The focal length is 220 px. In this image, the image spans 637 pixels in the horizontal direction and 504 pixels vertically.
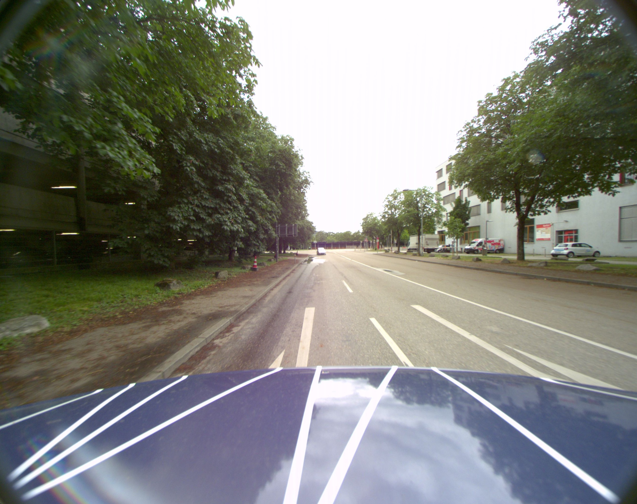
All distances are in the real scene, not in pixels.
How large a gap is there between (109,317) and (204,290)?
3350 mm

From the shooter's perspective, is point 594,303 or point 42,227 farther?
point 42,227

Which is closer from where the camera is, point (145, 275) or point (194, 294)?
point (194, 294)

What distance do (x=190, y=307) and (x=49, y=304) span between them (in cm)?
295

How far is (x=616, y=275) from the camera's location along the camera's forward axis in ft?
32.6

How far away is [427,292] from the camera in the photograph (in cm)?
855

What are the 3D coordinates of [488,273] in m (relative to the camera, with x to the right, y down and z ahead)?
(10.03, 1.14, 13.27)

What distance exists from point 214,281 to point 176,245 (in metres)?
2.20

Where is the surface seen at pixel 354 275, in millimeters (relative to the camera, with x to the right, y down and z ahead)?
(2187, 1316, 14119)

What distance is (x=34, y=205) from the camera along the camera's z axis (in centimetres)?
913

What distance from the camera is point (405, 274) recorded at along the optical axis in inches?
546

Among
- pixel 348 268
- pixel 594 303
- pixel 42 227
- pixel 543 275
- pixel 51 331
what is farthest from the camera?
pixel 348 268

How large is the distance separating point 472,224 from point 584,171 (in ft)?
117

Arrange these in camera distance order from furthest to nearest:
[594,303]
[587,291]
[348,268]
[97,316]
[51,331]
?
1. [348,268]
2. [587,291]
3. [594,303]
4. [97,316]
5. [51,331]

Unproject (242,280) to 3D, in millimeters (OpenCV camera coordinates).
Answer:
(-3750, 1287, 10894)

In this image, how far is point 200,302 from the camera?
6717 millimetres

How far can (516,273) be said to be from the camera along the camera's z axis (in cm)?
1238

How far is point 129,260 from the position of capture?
544 inches

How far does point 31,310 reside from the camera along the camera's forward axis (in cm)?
479

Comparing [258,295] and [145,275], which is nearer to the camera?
[258,295]

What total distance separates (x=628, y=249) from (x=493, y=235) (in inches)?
644

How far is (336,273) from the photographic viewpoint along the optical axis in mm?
15442

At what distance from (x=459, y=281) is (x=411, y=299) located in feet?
17.1
